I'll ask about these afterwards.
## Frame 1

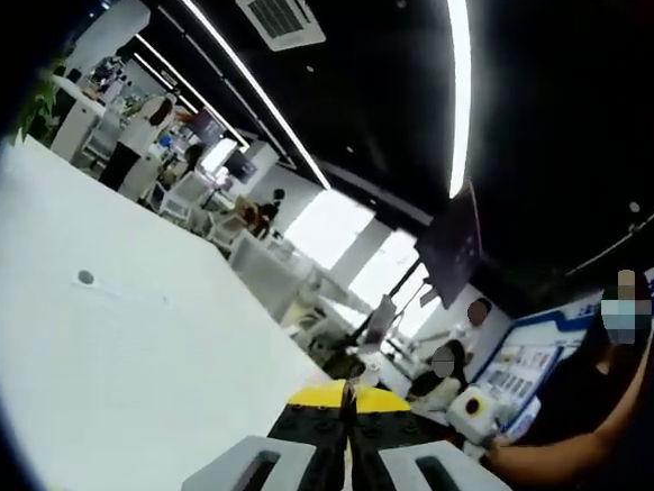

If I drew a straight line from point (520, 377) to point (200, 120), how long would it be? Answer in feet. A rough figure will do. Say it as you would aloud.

Sixteen feet

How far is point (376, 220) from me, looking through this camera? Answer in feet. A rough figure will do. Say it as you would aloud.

Seventeen feet

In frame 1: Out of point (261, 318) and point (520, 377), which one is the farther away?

Point (520, 377)

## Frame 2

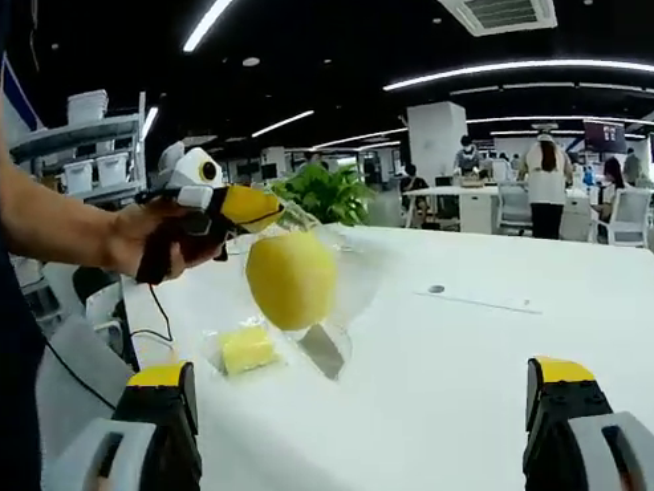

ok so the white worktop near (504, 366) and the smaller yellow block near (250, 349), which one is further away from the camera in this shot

The smaller yellow block

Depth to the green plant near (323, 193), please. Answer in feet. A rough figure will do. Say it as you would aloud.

Three feet

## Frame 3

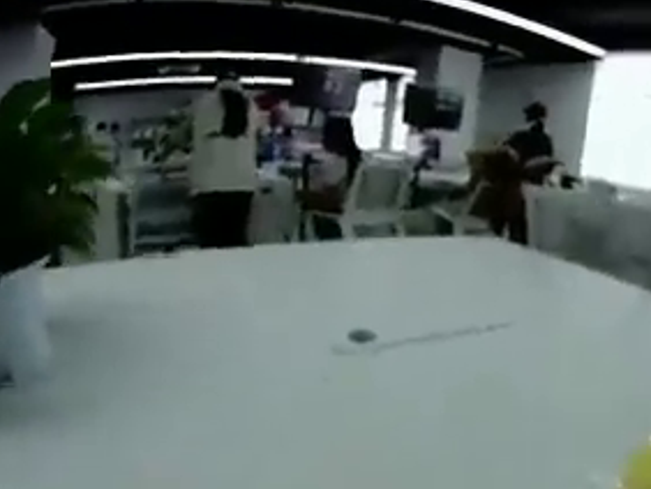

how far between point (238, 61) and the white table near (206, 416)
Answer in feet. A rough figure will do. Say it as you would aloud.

Twenty-two feet

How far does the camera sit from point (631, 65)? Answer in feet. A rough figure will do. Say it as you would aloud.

Fifteen feet

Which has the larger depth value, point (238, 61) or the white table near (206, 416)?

Point (238, 61)

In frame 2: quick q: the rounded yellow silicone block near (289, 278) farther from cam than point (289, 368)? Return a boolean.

False

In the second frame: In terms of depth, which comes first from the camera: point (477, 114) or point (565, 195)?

Point (565, 195)

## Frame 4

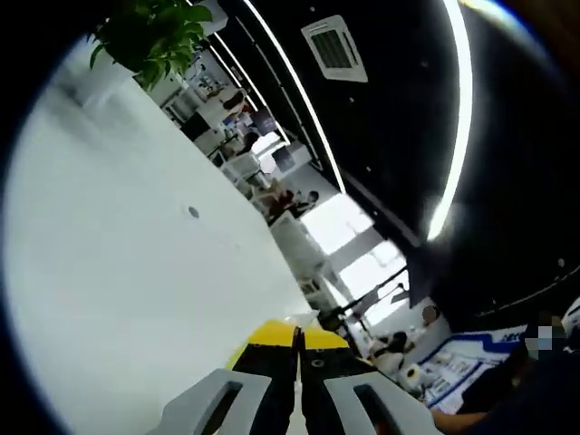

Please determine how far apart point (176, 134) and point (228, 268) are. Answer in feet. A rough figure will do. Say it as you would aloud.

Two feet

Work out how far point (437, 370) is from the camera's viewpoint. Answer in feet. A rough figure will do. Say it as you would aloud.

Six feet

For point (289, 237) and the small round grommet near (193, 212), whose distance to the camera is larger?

Point (289, 237)

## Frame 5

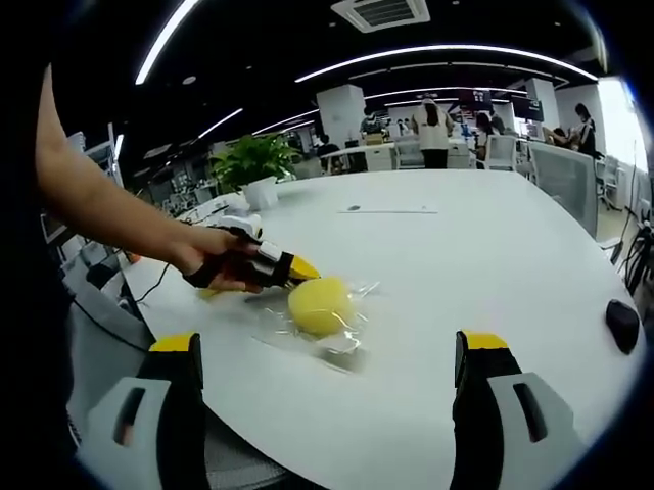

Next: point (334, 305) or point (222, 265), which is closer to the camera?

Point (334, 305)

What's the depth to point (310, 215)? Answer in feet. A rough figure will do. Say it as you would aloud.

Two feet

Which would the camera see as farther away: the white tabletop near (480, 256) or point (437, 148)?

Point (437, 148)

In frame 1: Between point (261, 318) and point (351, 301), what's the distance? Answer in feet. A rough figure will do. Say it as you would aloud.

Twelve feet

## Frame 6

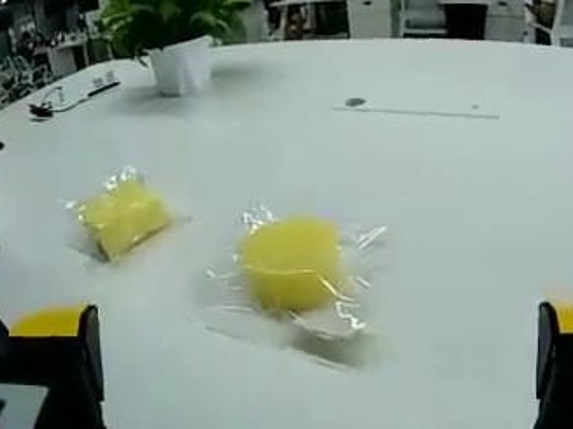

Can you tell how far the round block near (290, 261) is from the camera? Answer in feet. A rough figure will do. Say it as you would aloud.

One foot

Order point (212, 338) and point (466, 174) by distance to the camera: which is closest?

Point (212, 338)

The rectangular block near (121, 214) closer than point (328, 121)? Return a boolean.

True

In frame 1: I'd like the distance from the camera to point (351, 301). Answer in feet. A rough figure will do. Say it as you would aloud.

Fourteen feet

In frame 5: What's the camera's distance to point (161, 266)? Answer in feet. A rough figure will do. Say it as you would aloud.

Two feet

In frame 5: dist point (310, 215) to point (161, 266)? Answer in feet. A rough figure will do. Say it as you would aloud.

Two feet

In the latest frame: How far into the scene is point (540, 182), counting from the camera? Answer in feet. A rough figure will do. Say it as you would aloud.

One foot

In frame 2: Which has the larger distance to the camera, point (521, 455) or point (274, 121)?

Point (274, 121)

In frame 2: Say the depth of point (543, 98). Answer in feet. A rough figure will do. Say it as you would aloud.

Thirteen feet

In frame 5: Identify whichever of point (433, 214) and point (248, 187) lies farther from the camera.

Point (248, 187)

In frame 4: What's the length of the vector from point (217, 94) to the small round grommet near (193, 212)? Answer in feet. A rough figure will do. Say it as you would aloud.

Eight feet

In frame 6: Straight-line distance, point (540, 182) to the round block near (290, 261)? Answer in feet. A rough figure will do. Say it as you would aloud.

One foot

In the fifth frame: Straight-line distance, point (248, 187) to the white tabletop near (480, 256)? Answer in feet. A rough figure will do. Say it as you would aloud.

Three feet

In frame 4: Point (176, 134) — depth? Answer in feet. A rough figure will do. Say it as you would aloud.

Two feet

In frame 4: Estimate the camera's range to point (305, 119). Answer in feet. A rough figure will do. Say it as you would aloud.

Fifteen feet

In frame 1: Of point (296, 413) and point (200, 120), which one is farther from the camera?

Point (200, 120)

